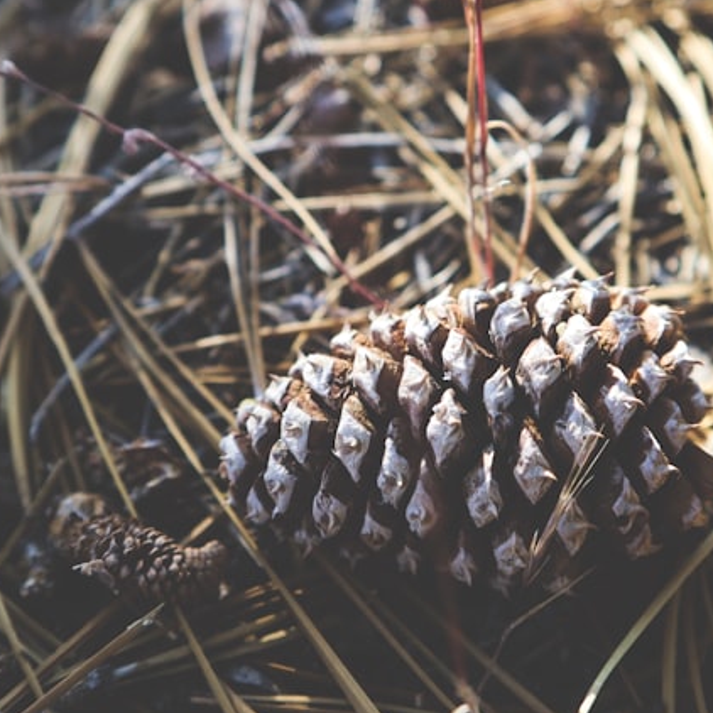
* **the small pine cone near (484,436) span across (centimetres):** 5.0
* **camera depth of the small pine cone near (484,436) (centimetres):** 20.0
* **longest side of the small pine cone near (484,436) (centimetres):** 8.0
